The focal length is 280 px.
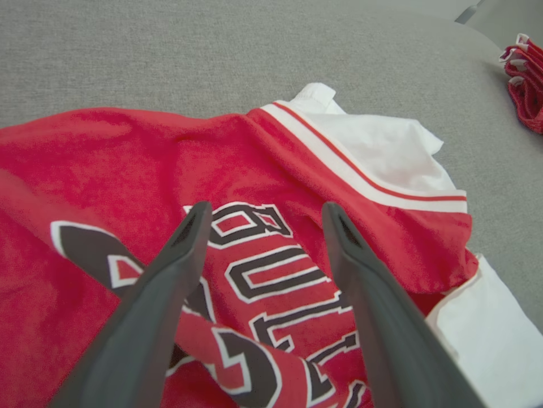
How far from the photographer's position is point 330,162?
0.177m

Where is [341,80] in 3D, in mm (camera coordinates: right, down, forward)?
(65, -114, 251)

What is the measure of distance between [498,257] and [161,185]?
29.0cm

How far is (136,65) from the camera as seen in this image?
185mm

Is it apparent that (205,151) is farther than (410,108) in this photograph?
No

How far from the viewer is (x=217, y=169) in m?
0.168

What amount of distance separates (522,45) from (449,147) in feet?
0.716

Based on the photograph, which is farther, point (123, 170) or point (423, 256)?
point (423, 256)

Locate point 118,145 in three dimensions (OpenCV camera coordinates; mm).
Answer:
(-89, -35, 155)

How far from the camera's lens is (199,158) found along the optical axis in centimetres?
16.6

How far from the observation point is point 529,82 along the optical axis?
354mm

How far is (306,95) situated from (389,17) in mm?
244

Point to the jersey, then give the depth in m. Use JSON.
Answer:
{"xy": [67, 170], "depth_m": 0.143}

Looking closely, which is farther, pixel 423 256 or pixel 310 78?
pixel 310 78

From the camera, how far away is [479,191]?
0.269m

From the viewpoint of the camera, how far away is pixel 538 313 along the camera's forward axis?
0.840ft

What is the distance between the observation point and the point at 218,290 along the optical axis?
0.471 ft

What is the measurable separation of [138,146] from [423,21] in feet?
1.434
